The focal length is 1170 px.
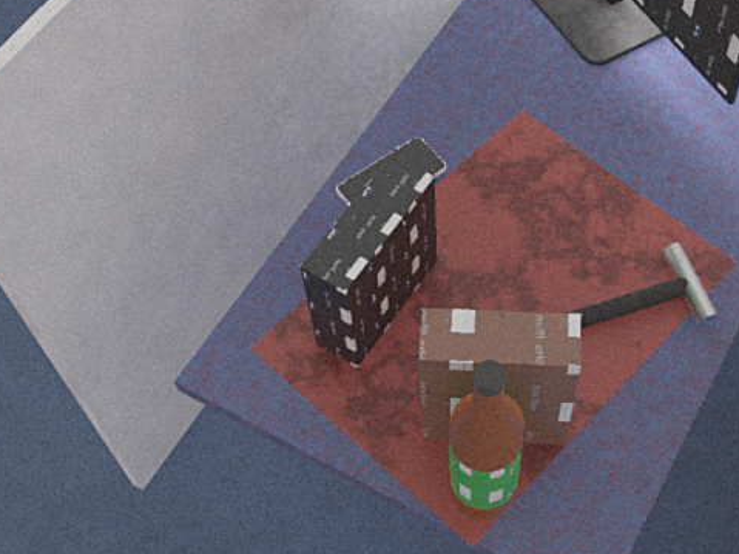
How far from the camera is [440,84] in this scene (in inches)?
64.82

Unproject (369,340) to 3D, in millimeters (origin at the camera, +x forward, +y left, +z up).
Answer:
(1413, 0, -76)

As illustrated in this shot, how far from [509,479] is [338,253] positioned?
0.307 metres

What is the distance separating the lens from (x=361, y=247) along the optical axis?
1293 millimetres

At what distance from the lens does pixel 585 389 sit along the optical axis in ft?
4.560

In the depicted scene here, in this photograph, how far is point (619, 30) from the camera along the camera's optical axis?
166.7 centimetres

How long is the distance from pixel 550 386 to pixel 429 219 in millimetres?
277

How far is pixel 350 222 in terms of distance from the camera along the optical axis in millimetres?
1310

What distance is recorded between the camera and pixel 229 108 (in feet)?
5.634

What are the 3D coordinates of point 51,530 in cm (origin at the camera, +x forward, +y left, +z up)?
(201.3, 52.5, -42.1)

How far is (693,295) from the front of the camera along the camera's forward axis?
4.652ft

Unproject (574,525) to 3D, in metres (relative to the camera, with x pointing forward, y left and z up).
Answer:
(1.307, -0.232, -0.282)

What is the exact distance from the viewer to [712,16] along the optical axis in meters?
1.449

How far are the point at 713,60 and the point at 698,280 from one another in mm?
298

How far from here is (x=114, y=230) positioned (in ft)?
5.234
